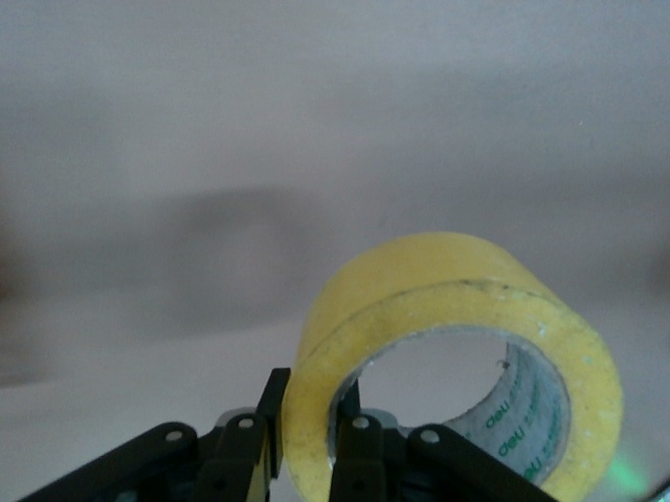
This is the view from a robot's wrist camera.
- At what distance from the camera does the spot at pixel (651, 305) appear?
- ~17.2 in
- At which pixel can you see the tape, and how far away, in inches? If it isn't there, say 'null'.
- (450, 366), 16.2 in
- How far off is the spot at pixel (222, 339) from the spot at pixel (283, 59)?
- ~8.8 in
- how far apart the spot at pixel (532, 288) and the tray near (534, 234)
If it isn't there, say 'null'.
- null
